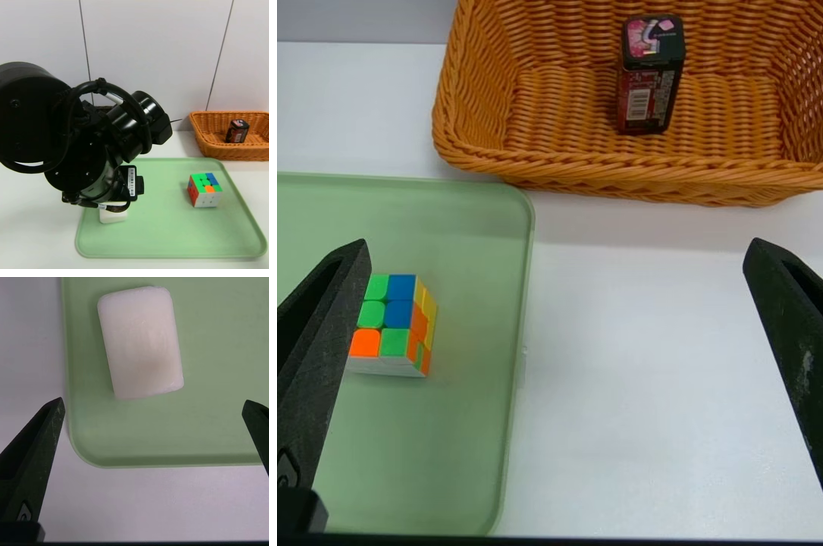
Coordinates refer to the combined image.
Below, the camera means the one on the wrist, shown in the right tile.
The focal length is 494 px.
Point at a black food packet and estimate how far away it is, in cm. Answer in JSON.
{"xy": [650, 75], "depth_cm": 34.2}
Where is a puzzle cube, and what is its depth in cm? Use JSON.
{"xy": [394, 322], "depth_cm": 31.0}
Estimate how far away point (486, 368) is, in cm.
35.1
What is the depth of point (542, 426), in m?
0.33
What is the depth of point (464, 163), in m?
0.32
